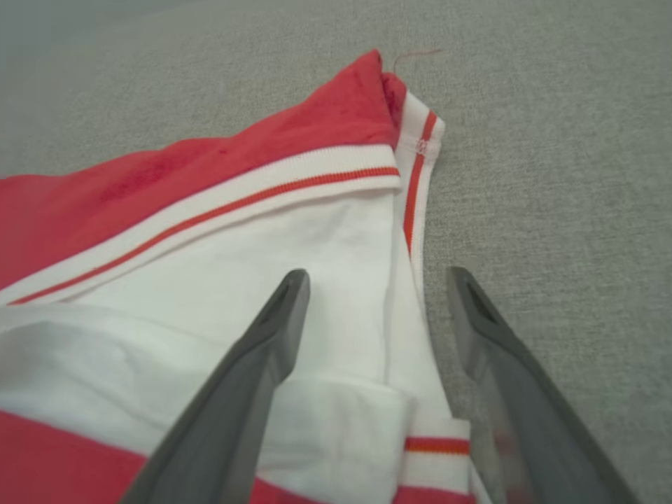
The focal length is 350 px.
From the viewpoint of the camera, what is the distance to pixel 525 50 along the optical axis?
158 mm

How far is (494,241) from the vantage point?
0.114 metres

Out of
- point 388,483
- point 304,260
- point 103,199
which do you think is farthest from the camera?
point 103,199

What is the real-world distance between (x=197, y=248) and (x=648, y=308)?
157mm

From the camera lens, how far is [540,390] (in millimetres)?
63

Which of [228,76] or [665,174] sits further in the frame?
[228,76]

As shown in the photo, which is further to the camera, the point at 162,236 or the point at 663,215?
the point at 162,236

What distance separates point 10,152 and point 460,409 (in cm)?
29.6

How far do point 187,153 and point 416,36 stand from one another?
13.6 cm

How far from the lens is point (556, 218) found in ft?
0.369

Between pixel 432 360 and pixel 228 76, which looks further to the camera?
pixel 228 76

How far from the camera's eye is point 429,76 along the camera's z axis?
0.535 ft

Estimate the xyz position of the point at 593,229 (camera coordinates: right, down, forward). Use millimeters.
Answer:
(86, -8, 108)

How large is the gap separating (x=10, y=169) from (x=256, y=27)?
176 mm

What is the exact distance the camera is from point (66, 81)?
0.868ft

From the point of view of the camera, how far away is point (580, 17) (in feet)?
0.535

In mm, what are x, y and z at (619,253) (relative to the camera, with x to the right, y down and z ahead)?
(91, 1, 102)

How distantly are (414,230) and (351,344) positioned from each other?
0.151 feet

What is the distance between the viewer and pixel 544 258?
4.23 inches

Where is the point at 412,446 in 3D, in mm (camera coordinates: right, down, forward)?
(21, 53, 92)

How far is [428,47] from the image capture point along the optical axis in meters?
0.176

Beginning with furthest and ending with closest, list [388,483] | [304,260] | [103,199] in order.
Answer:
[103,199]
[304,260]
[388,483]
